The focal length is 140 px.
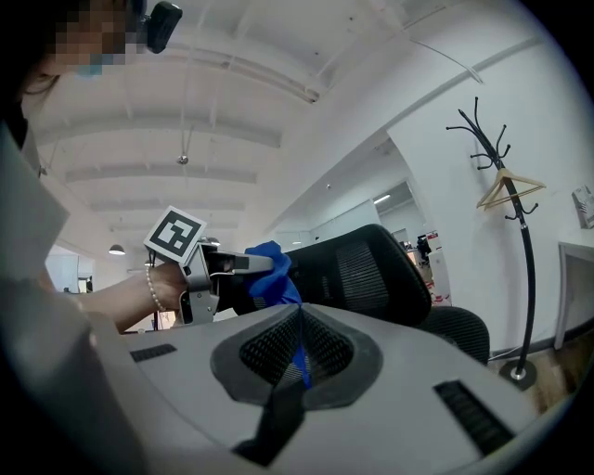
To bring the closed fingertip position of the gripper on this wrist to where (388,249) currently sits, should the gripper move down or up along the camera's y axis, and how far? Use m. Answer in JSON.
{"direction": "up", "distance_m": 0.038}

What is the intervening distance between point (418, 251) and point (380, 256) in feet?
20.110

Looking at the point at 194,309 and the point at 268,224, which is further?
the point at 268,224

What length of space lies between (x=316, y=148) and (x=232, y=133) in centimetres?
157.4

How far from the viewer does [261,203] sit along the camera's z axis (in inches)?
129.72

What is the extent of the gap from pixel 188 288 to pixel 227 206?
483.8 cm

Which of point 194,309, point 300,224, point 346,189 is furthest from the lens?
point 300,224

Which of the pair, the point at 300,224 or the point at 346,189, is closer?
the point at 346,189

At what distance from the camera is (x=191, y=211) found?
387.2 cm

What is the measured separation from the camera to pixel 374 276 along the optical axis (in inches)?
6.64

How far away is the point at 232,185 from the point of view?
11.452ft

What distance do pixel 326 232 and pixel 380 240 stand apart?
4.173m

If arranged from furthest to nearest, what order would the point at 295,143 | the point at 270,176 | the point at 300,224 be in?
the point at 300,224
the point at 270,176
the point at 295,143

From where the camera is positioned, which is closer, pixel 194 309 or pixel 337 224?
pixel 194 309

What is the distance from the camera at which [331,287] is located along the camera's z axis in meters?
0.220

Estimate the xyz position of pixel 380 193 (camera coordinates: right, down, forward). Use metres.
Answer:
(1.803, -0.979, 2.863)

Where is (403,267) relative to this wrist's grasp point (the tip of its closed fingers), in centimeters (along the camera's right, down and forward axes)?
(11.9, -1.9, 2.7)

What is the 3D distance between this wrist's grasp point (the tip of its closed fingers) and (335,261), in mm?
140

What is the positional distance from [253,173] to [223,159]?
89.7 centimetres

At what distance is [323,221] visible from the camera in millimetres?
4295

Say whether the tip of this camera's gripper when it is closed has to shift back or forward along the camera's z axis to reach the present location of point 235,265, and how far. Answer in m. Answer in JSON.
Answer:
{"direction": "forward", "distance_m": 0.086}

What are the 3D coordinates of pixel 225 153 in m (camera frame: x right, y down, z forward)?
(-1.588, -1.761, 2.517)

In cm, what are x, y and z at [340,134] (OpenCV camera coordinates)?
(45.7, -119.4, 141.0)

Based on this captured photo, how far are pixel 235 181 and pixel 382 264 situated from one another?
3.837 m

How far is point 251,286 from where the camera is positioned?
0.732ft

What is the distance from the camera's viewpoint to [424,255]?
407.1 centimetres

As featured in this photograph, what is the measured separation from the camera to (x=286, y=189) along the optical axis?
2396 mm
